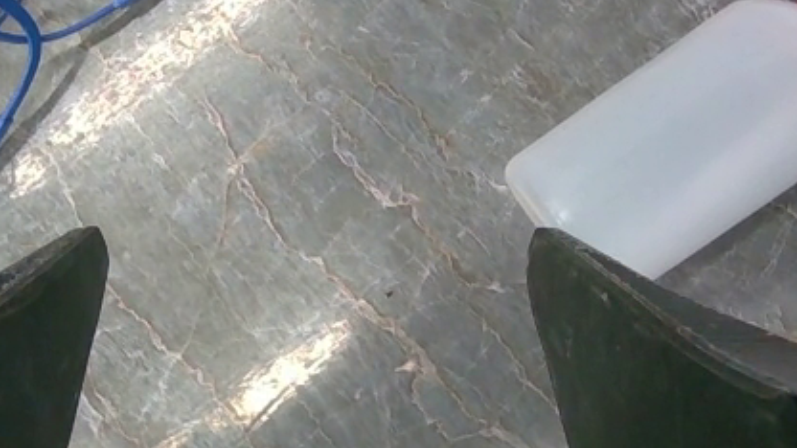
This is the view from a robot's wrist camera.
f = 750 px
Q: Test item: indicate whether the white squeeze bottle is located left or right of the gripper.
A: Right.
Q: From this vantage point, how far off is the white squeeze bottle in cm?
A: 22.3 cm.
